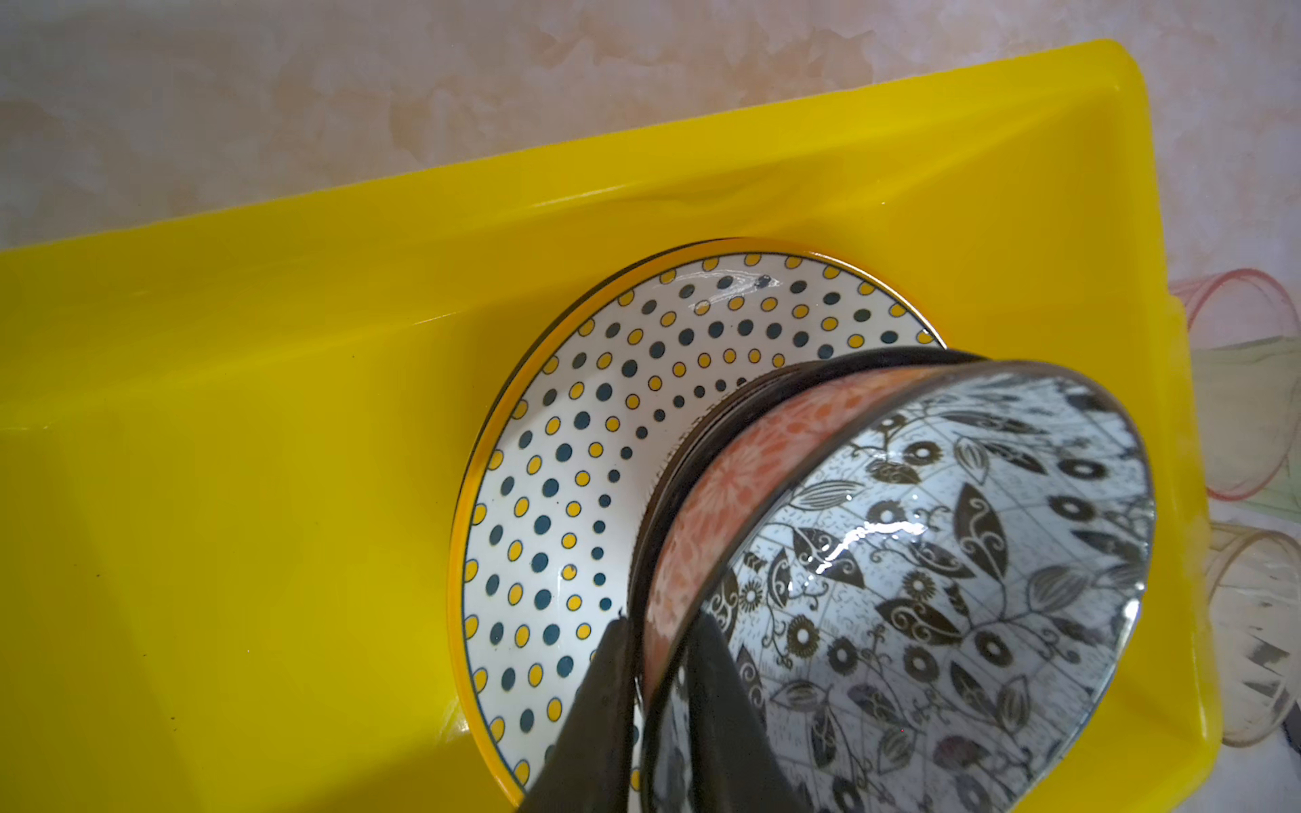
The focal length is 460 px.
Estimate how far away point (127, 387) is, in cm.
14.0
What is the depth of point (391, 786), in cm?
17.5
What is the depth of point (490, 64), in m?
0.18
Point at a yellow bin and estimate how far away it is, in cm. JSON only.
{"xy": [255, 368], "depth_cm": 15.5}
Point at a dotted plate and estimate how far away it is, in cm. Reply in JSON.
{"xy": [720, 311], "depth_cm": 16.7}
